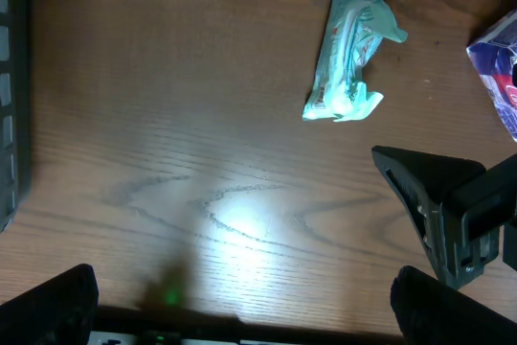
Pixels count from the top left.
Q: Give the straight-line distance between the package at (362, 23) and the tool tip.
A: It's 23.6 cm.
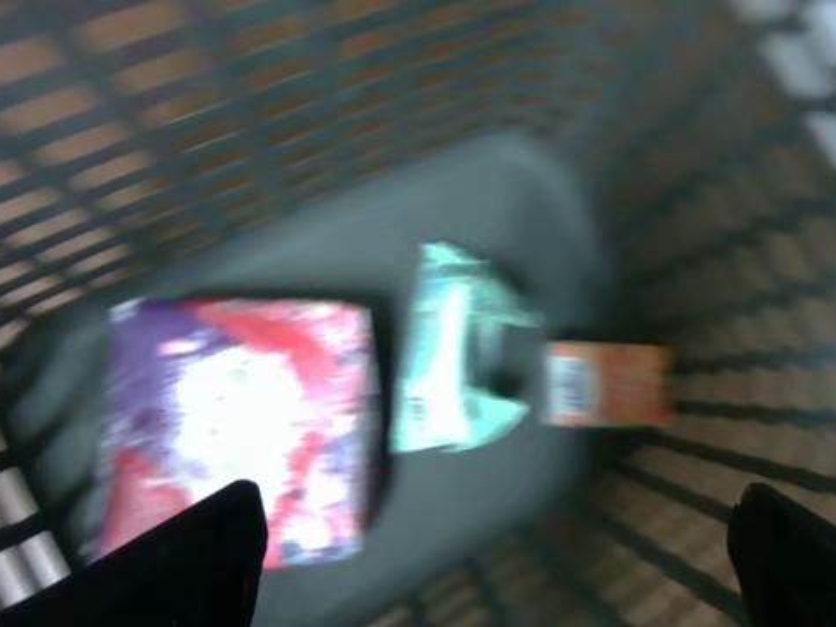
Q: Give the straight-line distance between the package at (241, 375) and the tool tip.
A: It's 22.0 cm.
